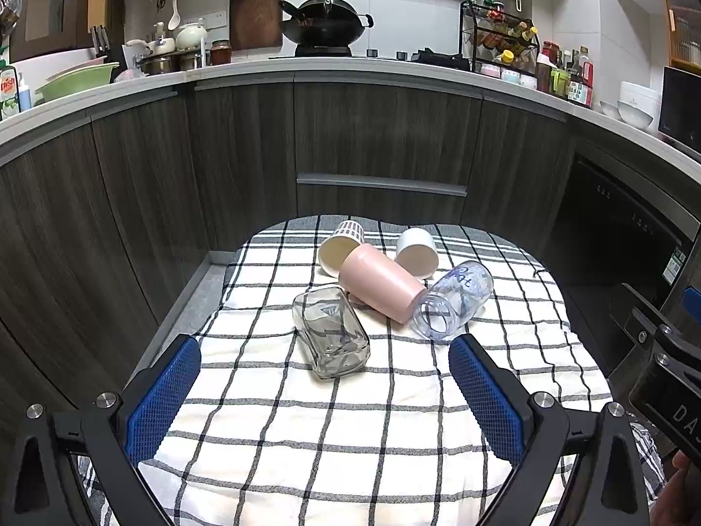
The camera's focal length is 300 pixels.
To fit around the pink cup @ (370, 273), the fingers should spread 6.6 cm.
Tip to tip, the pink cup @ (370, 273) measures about 11.0 cm.
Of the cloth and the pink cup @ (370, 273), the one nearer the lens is the cloth.
